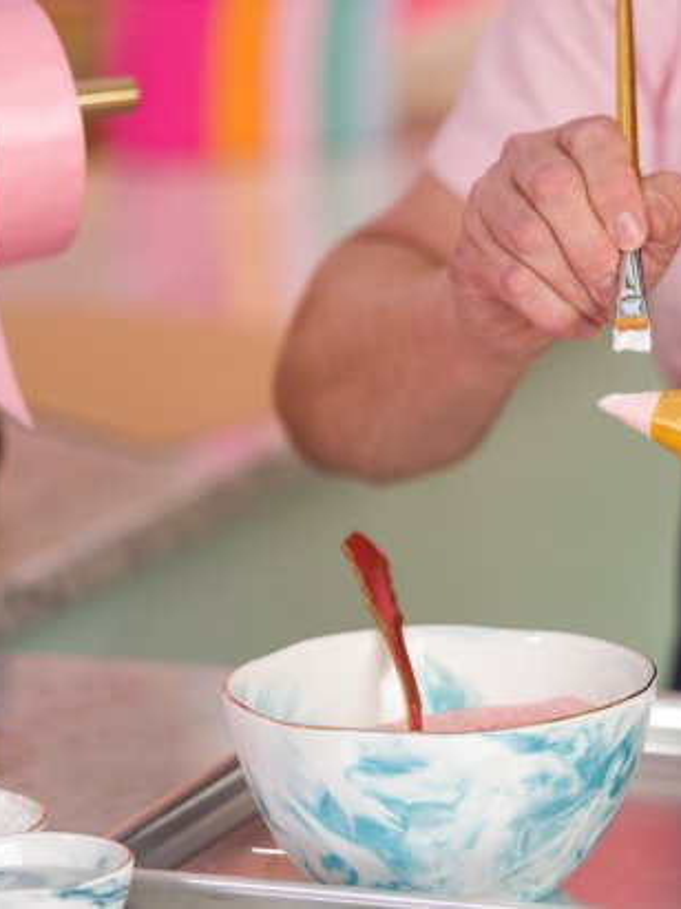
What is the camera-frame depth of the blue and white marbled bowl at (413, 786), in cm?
124.9
